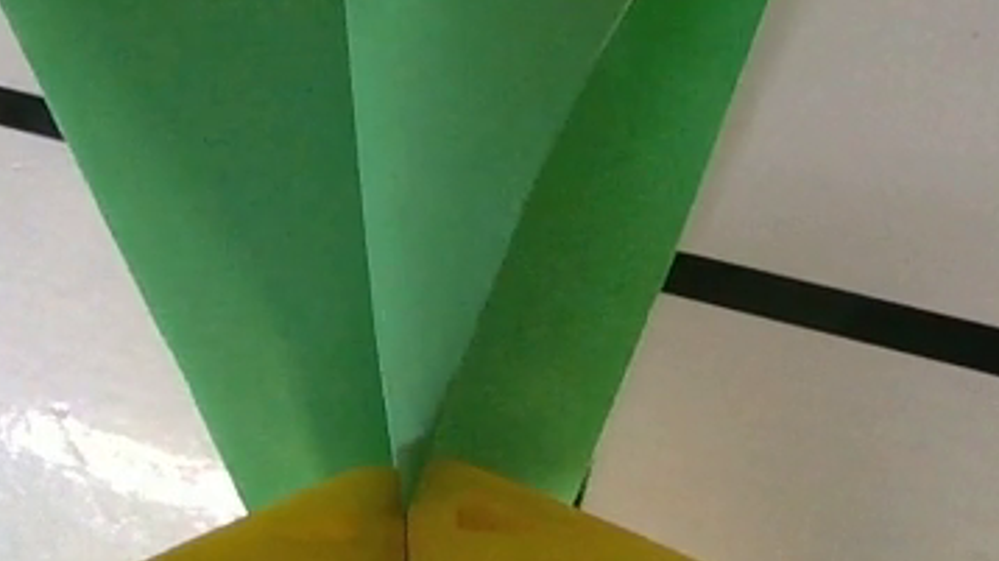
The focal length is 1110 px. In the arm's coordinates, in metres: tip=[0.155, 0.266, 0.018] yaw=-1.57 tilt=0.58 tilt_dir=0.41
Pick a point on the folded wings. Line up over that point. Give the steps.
Folded wings: at (327, 57)
Spot straight below the gripper: (431, 494)
Gap right in the picture ≈ -0.009 m
Gap up in the picture ≈ 0.042 m
Picture right, in the arm's axes = (cos(yaw), sin(yaw)) = (cos(-1.57), sin(-1.57)) = (0.001, -1.000)
Picture up, in the arm's axes = (-sin(yaw), cos(yaw)) = (1.000, 0.001)
Move = gap right × picture right + gap up × picture up = -0.009 × (0.001, -1.000) + 0.042 × (1.000, 0.001) = (0.042, 0.009) m
Goal = tip + move = (0.155, 0.266) + (0.042, 0.009) = (0.197, 0.275) m
Distance to move = √(0.042² + 0.009²) = 0.043 m
Lined up before the move (within 0.02 m)? 0.043 ≥ 0.02, so no
